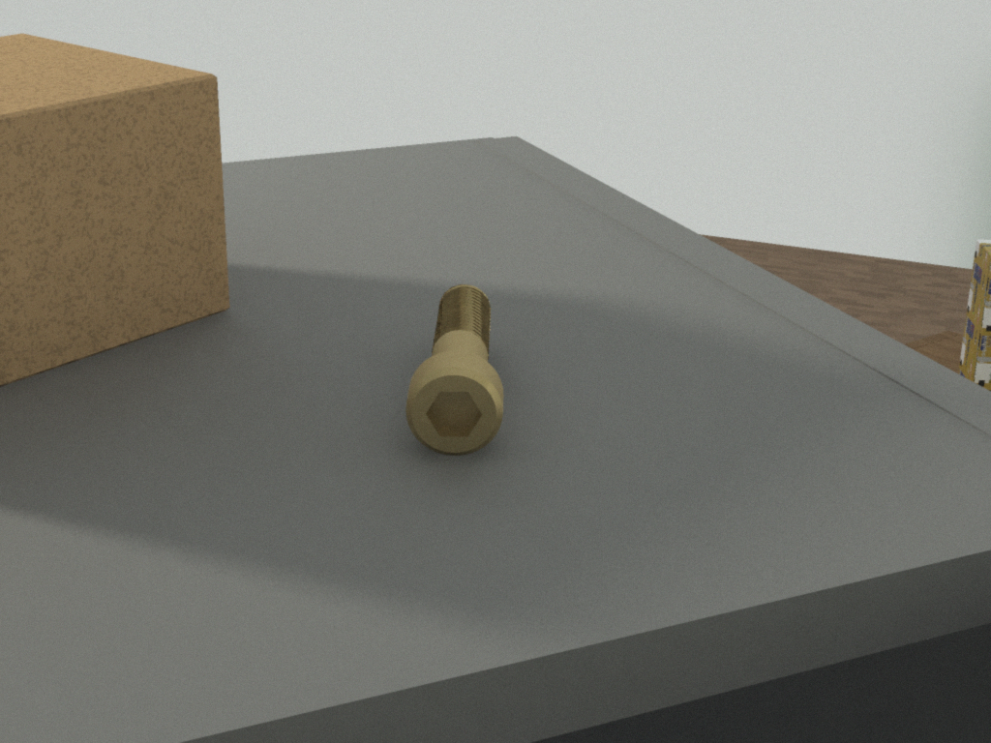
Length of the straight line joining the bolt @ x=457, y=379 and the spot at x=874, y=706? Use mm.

141

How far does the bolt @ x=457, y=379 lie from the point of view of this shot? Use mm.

296

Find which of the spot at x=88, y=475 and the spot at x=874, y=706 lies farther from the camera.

spot at x=874, y=706

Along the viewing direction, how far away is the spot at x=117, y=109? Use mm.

335

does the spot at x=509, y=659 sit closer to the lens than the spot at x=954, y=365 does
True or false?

True.

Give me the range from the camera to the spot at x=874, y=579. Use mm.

262

